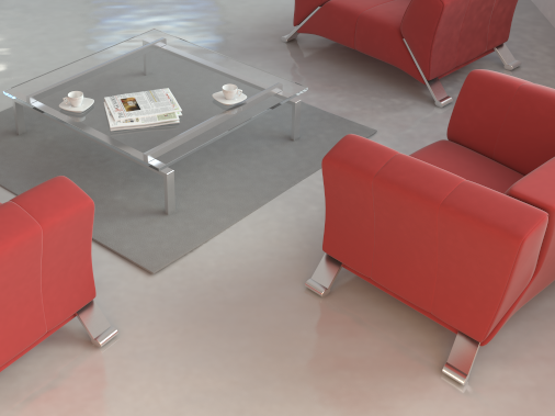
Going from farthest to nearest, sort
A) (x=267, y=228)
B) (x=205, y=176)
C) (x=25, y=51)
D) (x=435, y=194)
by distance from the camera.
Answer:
(x=25, y=51) > (x=205, y=176) > (x=267, y=228) > (x=435, y=194)

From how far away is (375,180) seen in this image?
370cm

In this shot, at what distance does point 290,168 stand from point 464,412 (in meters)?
1.77

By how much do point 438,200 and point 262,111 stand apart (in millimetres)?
1555

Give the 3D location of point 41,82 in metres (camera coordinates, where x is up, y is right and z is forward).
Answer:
(0.66, -1.25, 5.08)

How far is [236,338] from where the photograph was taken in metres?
3.90

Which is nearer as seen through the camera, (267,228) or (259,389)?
(259,389)

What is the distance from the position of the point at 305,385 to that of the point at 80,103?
1.98 m

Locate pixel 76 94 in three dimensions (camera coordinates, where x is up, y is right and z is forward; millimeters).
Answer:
(572, -1019, 4870)

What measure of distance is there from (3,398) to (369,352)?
140 cm

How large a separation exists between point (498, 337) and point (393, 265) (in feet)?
1.69

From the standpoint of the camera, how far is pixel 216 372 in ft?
12.3

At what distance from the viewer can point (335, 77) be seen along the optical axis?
19.2ft

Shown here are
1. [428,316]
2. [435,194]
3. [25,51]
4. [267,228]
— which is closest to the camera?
[435,194]

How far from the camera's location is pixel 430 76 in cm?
553

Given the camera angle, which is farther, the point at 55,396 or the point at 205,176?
the point at 205,176

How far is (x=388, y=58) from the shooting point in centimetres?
565

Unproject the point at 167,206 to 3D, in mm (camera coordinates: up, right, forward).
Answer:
(6, -519, 4565)

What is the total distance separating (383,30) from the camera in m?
5.60

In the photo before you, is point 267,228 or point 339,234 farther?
point 267,228

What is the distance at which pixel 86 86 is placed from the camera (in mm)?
5056

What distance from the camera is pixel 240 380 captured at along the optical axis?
3705mm

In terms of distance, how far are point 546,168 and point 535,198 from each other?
226mm
